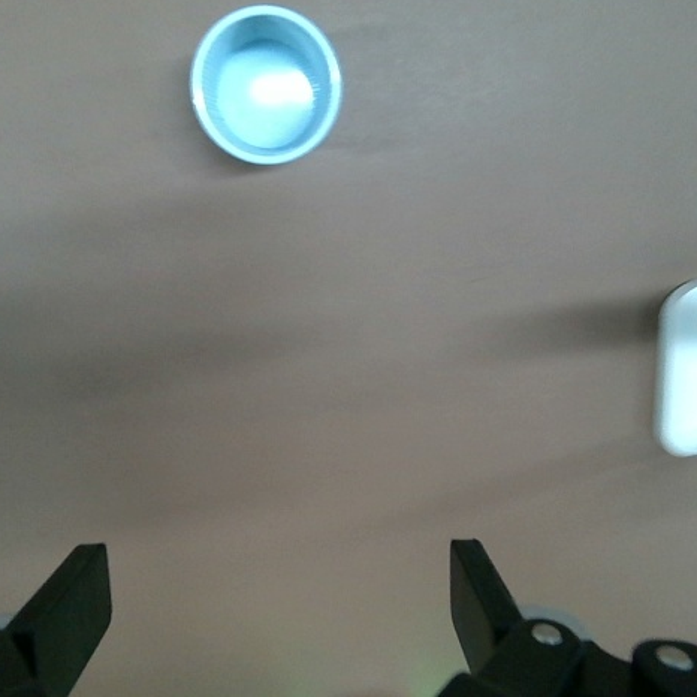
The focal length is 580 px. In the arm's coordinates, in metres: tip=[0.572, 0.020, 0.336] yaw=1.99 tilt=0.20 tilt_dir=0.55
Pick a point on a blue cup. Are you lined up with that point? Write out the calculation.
Blue cup: pixel (268, 84)
Where the gripper would land: (291, 285)
Error right in the image ≈ -0.014 m
Error up in the image ≈ 0.156 m
Image right, in the arm's axes = (cos(yaw), sin(yaw)) = (cos(1.99), sin(1.99)) = (-0.407, 0.913)
Image up, in the arm's axes = (-sin(yaw), cos(yaw)) = (-0.913, -0.407)
Move = error right × image right + error up × image up = -0.014 × (-0.407, 0.913) + 0.156 × (-0.913, -0.407) = (-0.137, -0.076) m
New position = tip + move = (0.572, 0.020) + (-0.137, -0.076) = (0.435, -0.056) m
Length of the move = √((-0.137)² + (-0.076)²) = 0.157 m
Lined up (within 0.02 m)? 0.157 ≥ 0.02, so no
